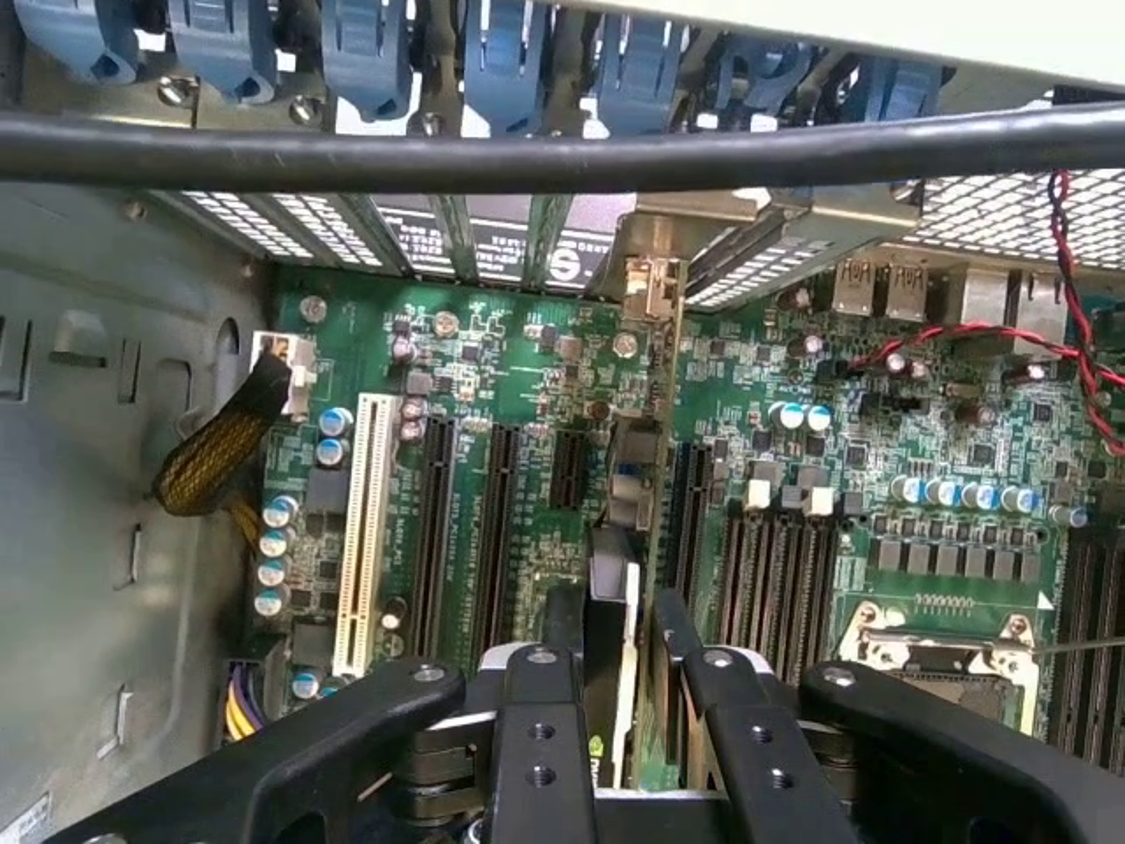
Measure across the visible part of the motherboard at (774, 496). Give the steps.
Physical size ≈ 28.0 cm
Edge pixels: (265, 480), (1085, 506)
Apparent size = sqrt((1085 - 265)^2 + (506 - 480)^2) = 820 px
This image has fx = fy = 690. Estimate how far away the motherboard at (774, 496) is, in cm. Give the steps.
Distance = focal length * physical size / apparent size = 690 * 28.0 / 820 = 23.6 cm
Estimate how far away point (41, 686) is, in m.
0.132
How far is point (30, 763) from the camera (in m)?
0.131
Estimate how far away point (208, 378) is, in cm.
19.2
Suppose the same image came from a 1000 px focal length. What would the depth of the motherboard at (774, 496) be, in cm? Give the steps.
Distance = focal length * physical size / apparent size = 1000 * 28.0 / 820 = 34.1 cm
